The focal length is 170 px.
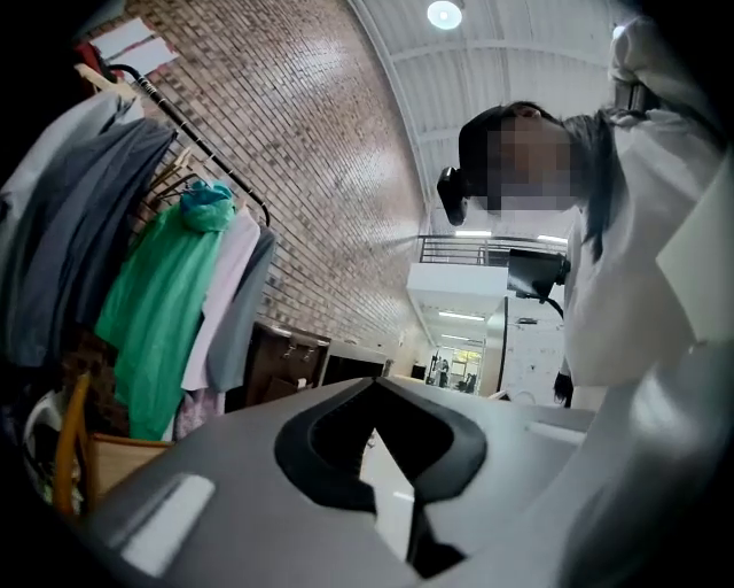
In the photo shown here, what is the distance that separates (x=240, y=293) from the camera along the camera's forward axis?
405 mm

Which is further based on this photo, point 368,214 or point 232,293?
point 368,214

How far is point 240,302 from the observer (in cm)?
40.3

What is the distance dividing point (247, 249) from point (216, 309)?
0.598 feet

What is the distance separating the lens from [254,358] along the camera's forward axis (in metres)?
0.51

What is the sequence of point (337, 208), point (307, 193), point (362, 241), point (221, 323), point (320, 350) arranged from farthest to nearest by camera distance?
1. point (362, 241)
2. point (337, 208)
3. point (307, 193)
4. point (320, 350)
5. point (221, 323)

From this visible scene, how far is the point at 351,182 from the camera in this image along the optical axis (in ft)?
5.00

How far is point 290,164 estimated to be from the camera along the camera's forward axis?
3.042ft

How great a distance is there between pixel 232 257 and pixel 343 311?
1295 millimetres

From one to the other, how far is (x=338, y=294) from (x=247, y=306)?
1136 millimetres

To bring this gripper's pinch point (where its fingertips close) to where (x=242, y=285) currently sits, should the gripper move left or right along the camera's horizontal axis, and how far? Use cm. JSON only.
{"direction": "left", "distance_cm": 35.6}

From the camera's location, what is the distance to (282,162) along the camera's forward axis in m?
0.87

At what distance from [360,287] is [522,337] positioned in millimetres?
2358

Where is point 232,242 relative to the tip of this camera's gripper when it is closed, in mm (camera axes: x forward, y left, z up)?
(282, 384, 188)

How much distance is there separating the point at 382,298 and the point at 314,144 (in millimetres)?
1935

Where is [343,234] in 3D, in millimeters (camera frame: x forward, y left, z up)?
(1531, 239, 525)

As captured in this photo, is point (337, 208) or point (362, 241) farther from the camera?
point (362, 241)

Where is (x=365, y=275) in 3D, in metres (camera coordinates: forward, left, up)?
(1.957, 0.049, 0.194)

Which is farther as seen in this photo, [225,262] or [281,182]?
[281,182]

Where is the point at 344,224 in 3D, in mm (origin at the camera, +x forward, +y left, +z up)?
(1524, 230, 623)

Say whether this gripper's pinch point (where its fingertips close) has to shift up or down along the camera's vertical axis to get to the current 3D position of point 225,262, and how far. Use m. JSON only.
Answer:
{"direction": "up", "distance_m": 0.131}

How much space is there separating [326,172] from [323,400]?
5.153ft

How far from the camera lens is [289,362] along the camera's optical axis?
60.8 centimetres

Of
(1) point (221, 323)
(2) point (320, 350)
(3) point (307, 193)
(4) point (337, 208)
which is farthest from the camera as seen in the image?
(4) point (337, 208)

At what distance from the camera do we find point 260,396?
20.11 inches

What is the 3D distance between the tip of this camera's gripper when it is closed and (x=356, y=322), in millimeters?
1785

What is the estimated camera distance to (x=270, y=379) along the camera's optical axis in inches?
21.38
